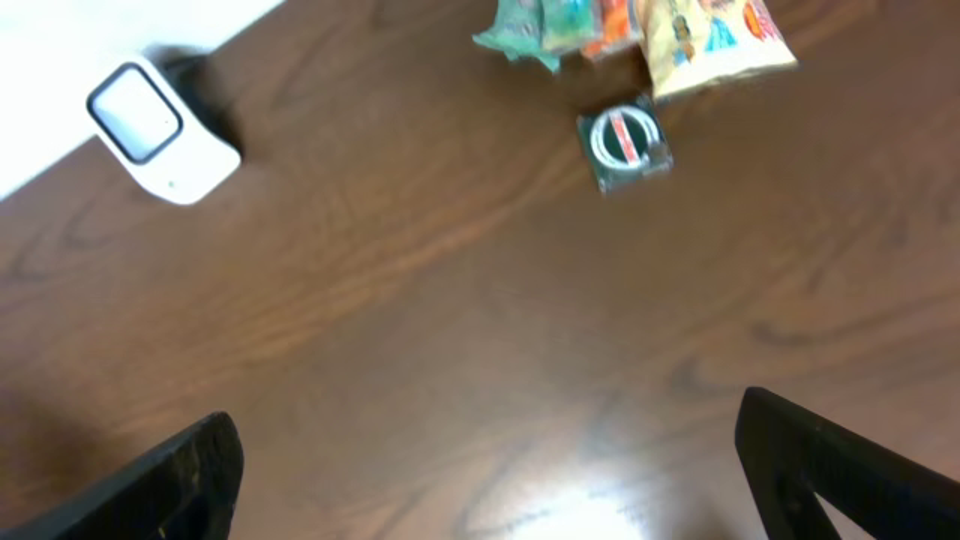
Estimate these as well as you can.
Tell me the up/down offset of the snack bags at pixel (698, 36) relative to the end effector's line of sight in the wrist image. 7.9 centimetres up
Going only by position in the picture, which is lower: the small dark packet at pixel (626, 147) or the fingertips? The fingertips
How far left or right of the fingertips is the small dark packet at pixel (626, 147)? 12.7 centimetres right
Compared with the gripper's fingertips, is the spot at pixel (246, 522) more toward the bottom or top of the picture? Bottom
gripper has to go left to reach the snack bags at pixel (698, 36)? No
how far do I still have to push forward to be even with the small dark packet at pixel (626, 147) 35.2 centimetres
